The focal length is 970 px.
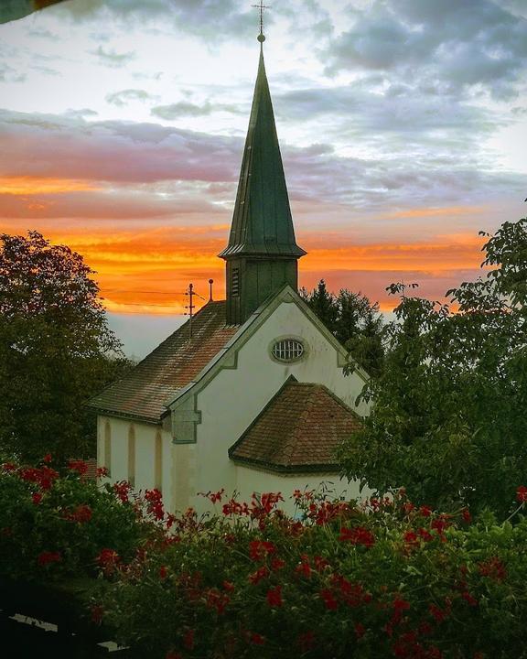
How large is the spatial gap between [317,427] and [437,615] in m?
20.7

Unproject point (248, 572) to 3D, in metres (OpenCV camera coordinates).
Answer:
(-0.10, 1.61, 6.44)

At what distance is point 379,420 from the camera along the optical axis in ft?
53.5

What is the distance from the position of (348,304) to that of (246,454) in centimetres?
2951

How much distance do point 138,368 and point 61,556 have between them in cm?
2814

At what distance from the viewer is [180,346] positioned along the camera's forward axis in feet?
112

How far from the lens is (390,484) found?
15.6m

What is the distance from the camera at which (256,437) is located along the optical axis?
28078mm

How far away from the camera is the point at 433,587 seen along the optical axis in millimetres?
6066

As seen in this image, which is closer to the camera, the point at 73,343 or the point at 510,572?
the point at 510,572

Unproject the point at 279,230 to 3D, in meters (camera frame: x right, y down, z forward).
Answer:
(0.53, -3.27, 32.06)

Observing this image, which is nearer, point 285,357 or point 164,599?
point 164,599

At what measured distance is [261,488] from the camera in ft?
87.4

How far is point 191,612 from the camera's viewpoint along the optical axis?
620 centimetres

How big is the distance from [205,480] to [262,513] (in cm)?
2110

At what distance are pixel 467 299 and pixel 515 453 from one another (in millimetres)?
2711

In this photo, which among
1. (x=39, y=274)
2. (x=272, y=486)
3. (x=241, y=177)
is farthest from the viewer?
(x=39, y=274)

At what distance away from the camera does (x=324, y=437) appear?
26266 mm

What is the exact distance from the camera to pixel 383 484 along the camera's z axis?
51.0ft

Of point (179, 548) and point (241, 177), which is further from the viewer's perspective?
point (241, 177)

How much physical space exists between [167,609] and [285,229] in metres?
26.6

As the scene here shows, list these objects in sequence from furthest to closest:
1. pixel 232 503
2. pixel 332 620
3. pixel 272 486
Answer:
1. pixel 272 486
2. pixel 232 503
3. pixel 332 620

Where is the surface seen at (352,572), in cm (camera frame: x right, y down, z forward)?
(57, 154, 617)
